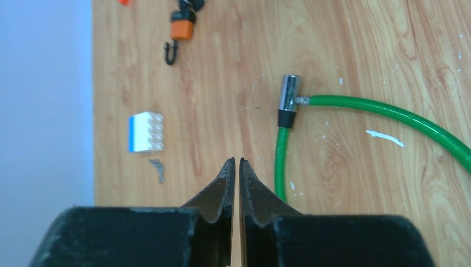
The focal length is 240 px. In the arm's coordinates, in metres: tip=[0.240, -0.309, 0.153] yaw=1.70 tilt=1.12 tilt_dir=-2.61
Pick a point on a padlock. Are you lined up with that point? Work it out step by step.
Padlock: at (184, 16)
Spot straight below the gripper: (318, 162)
Gap right in the image ≈ -0.201 m
Gap up in the image ≈ 0.223 m
Image right, in the arm's axes = (cos(yaw), sin(yaw)) = (cos(1.70), sin(1.70)) = (-0.129, 0.992)
Image up, in the arm's axes = (-sin(yaw), cos(yaw)) = (-0.992, -0.129)
Move = gap right × image right + gap up × image up = -0.201 × (-0.129, 0.992) + 0.223 × (-0.992, -0.129) = (-0.195, -0.228) m
New position = tip + move = (0.240, -0.309) + (-0.195, -0.228) = (0.045, -0.537) m
Distance to move = √((-0.195)² + (-0.228)²) = 0.300 m
Lined up (within 0.02 m)? 0.300 ≥ 0.02, so no
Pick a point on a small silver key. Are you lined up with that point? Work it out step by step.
Small silver key: at (156, 162)
Spot straight below the gripper: (318, 162)
Gap right in the image ≈ -0.283 m
Gap up in the image ≈ -0.008 m
Image right, in the arm's axes = (cos(yaw), sin(yaw)) = (cos(1.70), sin(1.70)) = (-0.129, 0.992)
Image up, in the arm's axes = (-sin(yaw), cos(yaw)) = (-0.992, -0.129)
Move = gap right × image right + gap up × image up = -0.283 × (-0.129, 0.992) + (-0.008) × (-0.992, -0.129) = (0.044, -0.280) m
New position = tip + move = (0.240, -0.309) + (0.044, -0.280) = (0.284, -0.589) m
Distance to move = √(0.044² + (-0.280)²) = 0.283 m
Lined up (within 0.02 m)? 0.283 ≥ 0.02, so no
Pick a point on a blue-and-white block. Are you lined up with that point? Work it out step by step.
Blue-and-white block: at (146, 122)
Spot straight below the gripper: (318, 162)
Gap right in the image ≈ -0.274 m
Gap up in the image ≈ 0.060 m
Image right, in the arm's axes = (cos(yaw), sin(yaw)) = (cos(1.70), sin(1.70)) = (-0.129, 0.992)
Image up, in the arm's axes = (-sin(yaw), cos(yaw)) = (-0.992, -0.129)
Move = gap right × image right + gap up × image up = -0.274 × (-0.129, 0.992) + 0.060 × (-0.992, -0.129) = (-0.024, -0.280) m
New position = tip + move = (0.240, -0.309) + (-0.024, -0.280) = (0.216, -0.589) m
Distance to move = √((-0.024)² + (-0.280)²) = 0.281 m
Lined up (within 0.02 m)? 0.281 ≥ 0.02, so no
